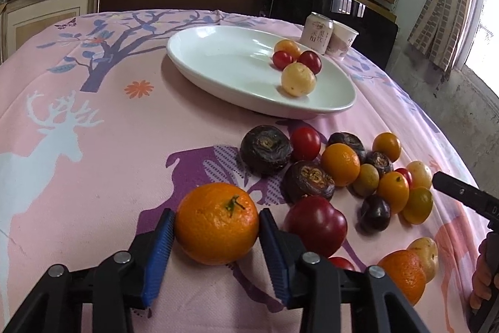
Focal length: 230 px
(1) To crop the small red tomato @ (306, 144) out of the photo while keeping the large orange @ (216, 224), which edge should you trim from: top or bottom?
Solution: Top
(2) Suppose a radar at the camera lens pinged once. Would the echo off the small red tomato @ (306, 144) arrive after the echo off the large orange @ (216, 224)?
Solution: Yes
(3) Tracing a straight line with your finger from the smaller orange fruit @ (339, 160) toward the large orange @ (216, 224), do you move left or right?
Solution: Left
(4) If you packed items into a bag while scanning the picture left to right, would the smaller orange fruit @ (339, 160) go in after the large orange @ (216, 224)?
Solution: Yes
